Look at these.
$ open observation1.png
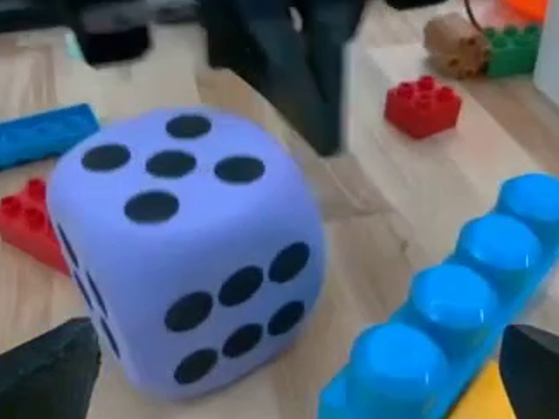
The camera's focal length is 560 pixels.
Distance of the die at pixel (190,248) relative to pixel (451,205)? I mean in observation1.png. 7.1 in
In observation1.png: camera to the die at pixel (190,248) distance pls 6.2 in
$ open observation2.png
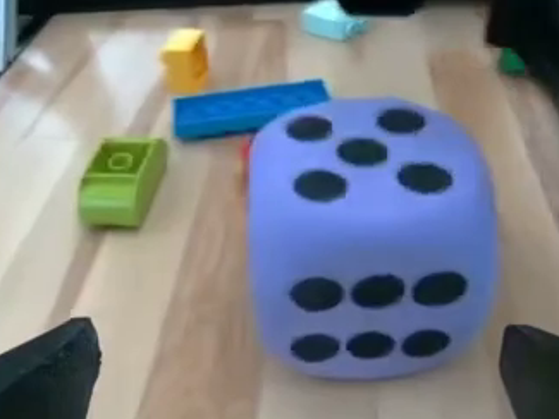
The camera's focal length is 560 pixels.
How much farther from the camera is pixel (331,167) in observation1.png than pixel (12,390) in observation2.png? 9.8 in
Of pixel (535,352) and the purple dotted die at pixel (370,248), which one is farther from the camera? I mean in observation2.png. The purple dotted die at pixel (370,248)
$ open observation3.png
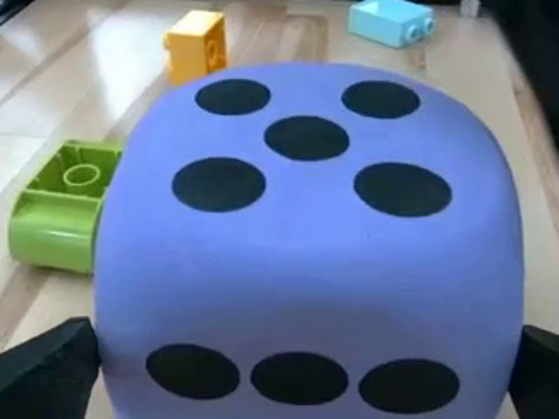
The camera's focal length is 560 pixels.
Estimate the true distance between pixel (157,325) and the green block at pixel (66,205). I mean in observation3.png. 4.4 in
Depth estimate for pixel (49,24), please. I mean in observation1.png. 18.5 in
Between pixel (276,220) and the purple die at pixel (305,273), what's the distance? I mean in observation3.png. 0.4 in
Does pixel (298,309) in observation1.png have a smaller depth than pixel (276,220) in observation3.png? No
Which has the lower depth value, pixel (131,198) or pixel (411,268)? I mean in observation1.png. Pixel (131,198)
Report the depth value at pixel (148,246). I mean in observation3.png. 3.6 in
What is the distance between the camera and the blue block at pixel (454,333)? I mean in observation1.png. 6.7 in
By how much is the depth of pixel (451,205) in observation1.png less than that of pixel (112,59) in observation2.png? 5.6 in
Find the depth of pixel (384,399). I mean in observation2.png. 8.1 in
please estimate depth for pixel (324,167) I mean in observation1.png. 12.7 in
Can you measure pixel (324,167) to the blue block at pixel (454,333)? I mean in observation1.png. 6.5 in
